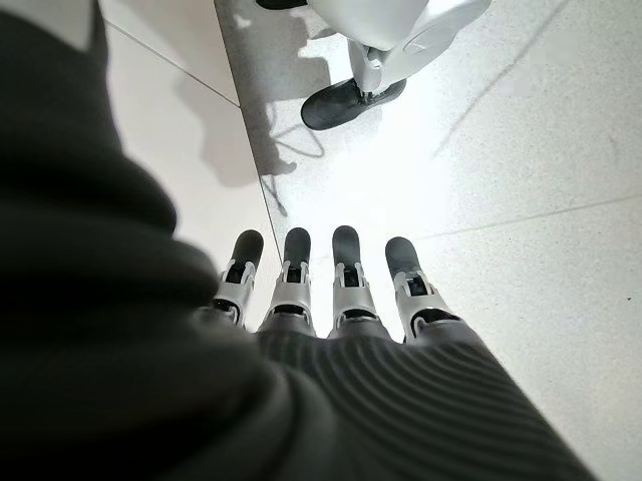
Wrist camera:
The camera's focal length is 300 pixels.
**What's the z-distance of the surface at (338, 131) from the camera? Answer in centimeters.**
53.0 centimeters

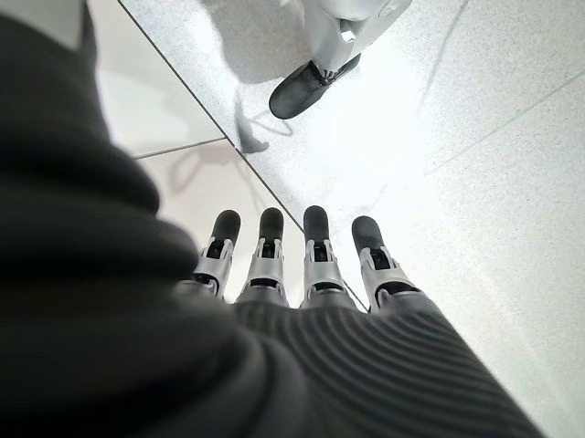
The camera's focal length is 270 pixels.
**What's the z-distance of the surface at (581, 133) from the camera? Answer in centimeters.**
46.1 centimeters

